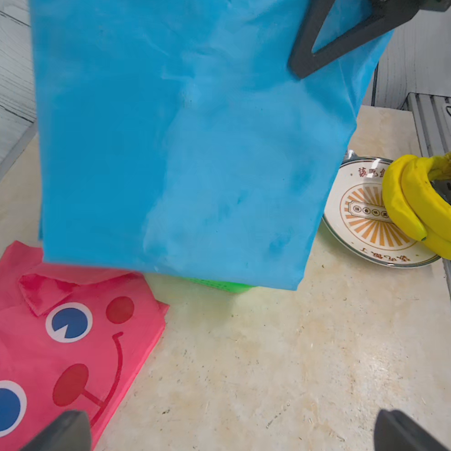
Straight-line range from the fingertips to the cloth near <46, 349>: 32.1 centimeters.
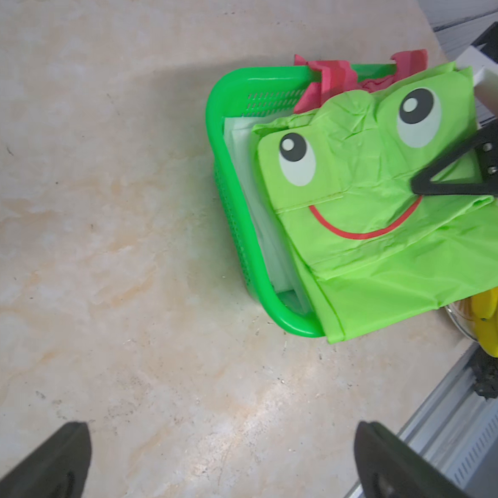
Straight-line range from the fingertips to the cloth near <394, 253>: 26.9 centimeters.
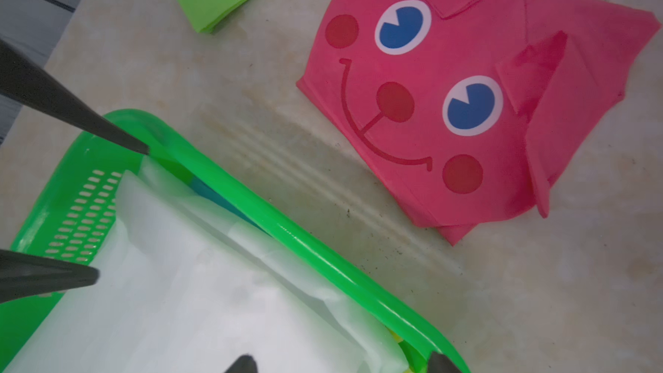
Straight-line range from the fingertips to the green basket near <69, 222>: 28.7 centimeters.
